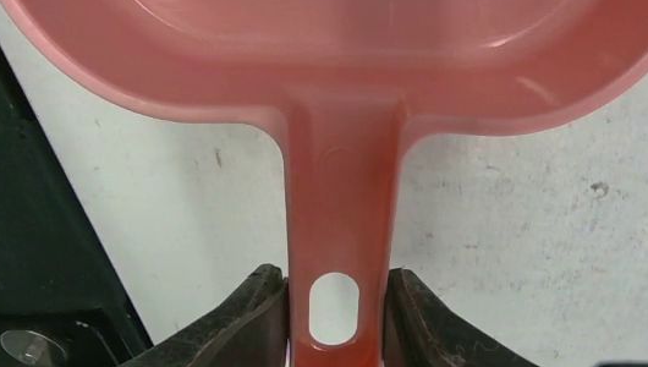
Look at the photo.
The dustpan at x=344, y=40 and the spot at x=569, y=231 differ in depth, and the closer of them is the dustpan at x=344, y=40.
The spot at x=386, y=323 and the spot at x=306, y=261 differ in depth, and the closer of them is the spot at x=386, y=323.
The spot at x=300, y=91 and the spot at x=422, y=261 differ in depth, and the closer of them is the spot at x=300, y=91.
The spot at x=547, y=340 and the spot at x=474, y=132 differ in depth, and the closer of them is the spot at x=474, y=132.
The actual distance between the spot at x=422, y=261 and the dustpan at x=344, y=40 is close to 8.7 cm.
